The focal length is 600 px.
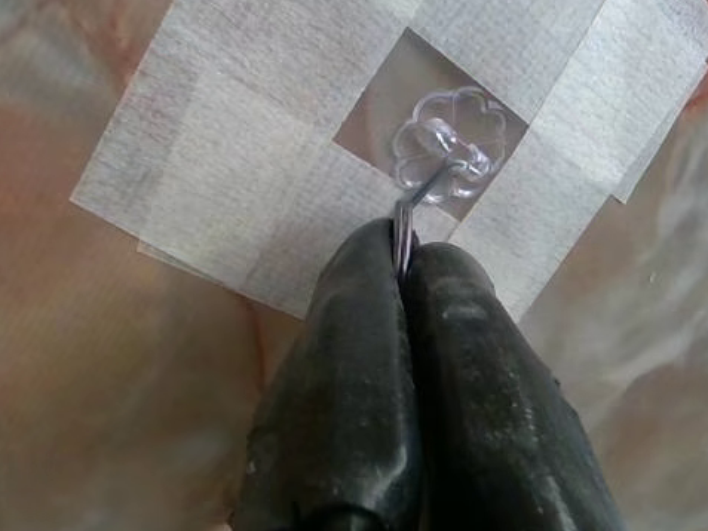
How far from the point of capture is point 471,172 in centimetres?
11.7

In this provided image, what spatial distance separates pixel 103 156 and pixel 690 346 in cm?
16.7

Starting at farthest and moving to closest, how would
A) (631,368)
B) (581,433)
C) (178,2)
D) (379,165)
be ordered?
(631,368) > (379,165) > (178,2) > (581,433)

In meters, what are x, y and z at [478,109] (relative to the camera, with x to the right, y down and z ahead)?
(0.023, -0.029, 0.112)

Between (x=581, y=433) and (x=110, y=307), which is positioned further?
(x=110, y=307)

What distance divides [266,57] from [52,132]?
1.34 inches

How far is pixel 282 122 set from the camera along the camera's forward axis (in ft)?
0.323

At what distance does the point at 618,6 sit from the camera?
4.43 inches

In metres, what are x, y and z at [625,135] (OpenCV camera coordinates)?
(0.058, -0.028, 0.128)

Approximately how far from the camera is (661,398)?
7.25 inches

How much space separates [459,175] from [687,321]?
0.097 metres

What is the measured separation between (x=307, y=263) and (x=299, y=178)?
0.017 m

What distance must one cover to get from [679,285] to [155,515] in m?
0.140

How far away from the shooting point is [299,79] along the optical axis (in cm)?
9.6

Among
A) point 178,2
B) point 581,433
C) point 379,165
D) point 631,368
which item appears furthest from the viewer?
point 631,368

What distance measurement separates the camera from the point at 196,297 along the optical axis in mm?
107

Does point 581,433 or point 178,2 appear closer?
point 581,433

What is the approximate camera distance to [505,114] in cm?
11.4

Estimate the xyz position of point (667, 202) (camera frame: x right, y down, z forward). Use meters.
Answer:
(0.074, -0.015, 0.143)

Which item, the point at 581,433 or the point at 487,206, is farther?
the point at 487,206

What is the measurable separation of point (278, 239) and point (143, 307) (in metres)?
0.026

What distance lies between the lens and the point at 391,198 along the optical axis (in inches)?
4.48

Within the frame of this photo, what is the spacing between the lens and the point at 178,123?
0.305 ft
